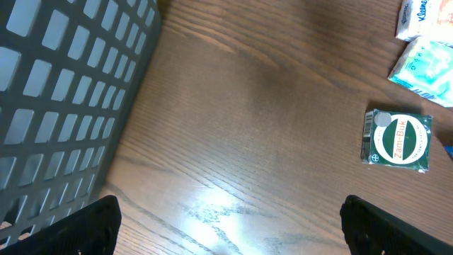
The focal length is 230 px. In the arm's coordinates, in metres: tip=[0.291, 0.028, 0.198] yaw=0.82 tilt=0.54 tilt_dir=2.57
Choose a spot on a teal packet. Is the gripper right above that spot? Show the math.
Teal packet: at (422, 71)
Where the gripper would land: (243, 166)
Offset right in the picture ≈ 0.199 m
Offset up in the picture ≈ 0.111 m
Picture right, in the arm's axes = (cos(yaw), sin(yaw)) = (cos(0.82), sin(0.82)) = (0.682, 0.731)
Picture up, in the arm's axes = (-sin(yaw), cos(yaw)) = (-0.731, 0.682)
Move = offset right × picture right + offset up × picture up = 0.199 × (0.682, 0.731) + 0.111 × (-0.731, 0.682) = (0.055, 0.221) m
Goal = tip + move = (0.291, 0.028) + (0.055, 0.221) = (0.346, 0.249) m
Length of the move = √(0.055² + 0.221²) = 0.228 m
Lined up (within 0.02 m)? 0.228 ≥ 0.02, so no
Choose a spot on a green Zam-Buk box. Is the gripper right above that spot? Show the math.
Green Zam-Buk box: at (397, 132)
Where the gripper would land: (243, 166)
Offset right in the picture ≈ 0.174 m
Offset up in the picture ≈ 0.043 m
Picture right, in the arm's axes = (cos(yaw), sin(yaw)) = (cos(0.82), sin(0.82)) = (0.682, 0.731)
Picture up, in the arm's axes = (-sin(yaw), cos(yaw)) = (-0.731, 0.682)
Move = offset right × picture right + offset up × picture up = 0.174 × (0.682, 0.731) + 0.043 × (-0.731, 0.682) = (0.087, 0.157) m
Goal = tip + move = (0.291, 0.028) + (0.087, 0.157) = (0.378, 0.185) m
Length of the move = √(0.087² + 0.157²) = 0.179 m
Lined up (within 0.02 m)? 0.179 ≥ 0.02, so no
